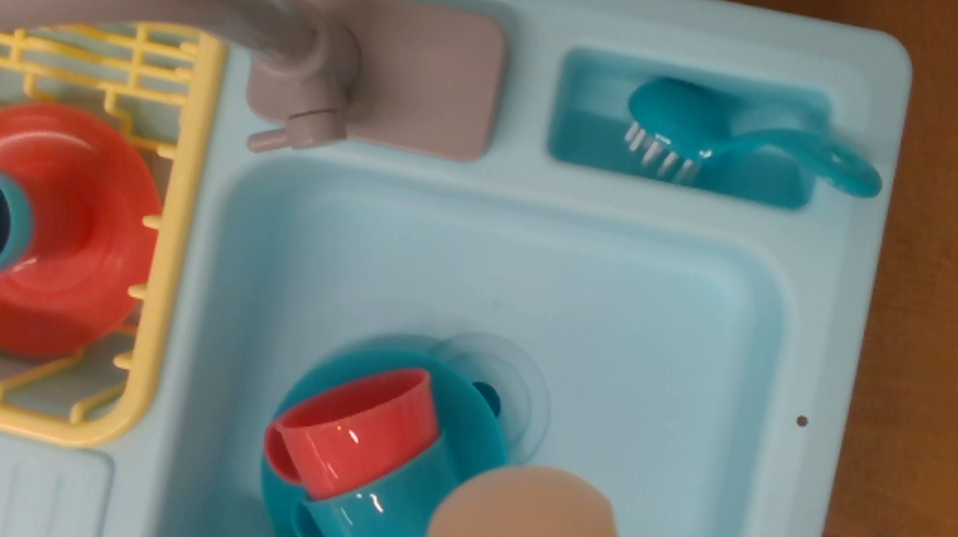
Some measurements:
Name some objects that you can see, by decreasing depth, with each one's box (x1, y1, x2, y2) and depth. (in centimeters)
red cup: [264, 369, 439, 500]; 39.7 cm
teal utensil: [626, 79, 882, 197]; 39.4 cm

